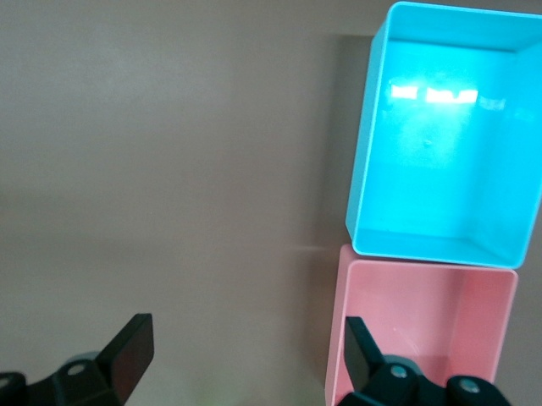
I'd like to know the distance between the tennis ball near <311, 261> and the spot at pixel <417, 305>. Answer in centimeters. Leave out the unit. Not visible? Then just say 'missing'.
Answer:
missing
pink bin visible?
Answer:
Yes.
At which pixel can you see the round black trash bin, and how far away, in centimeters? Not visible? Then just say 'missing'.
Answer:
missing
